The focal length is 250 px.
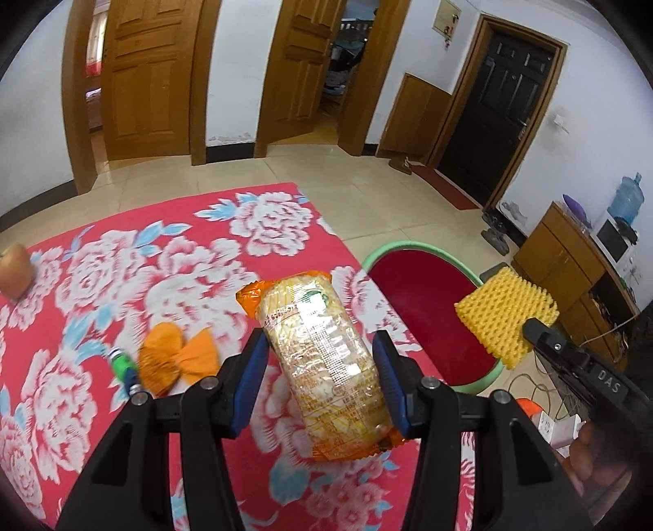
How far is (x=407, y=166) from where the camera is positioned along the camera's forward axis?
2056mm

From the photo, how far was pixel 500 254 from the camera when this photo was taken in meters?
1.550

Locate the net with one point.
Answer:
(506,314)

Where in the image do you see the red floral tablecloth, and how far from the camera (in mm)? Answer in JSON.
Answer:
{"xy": [163, 266], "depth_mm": 228}

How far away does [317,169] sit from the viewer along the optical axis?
1.705 meters

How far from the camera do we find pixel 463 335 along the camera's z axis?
1.249ft

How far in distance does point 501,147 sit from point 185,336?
8.819 feet

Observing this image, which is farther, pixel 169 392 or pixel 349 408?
pixel 169 392

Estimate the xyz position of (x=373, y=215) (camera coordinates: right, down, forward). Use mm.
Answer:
(294, -320, 1431)

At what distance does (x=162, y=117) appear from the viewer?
1.243 meters

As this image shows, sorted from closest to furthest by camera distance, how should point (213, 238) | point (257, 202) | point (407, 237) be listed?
point (213, 238)
point (257, 202)
point (407, 237)

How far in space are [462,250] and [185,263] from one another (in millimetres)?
1584

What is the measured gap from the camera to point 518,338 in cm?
15.0

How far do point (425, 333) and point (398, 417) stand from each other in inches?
17.96

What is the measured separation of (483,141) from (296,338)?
274.3cm

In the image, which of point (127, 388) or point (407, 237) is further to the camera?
point (407, 237)

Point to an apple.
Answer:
(14,271)

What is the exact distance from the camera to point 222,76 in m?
1.073

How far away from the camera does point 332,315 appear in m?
0.112

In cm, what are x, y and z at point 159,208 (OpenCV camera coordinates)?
(-22.8, -8.6, 28.6)

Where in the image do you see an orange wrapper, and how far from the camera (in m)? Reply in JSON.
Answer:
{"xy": [179, 358], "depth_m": 0.157}

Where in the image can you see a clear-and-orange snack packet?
(322, 367)
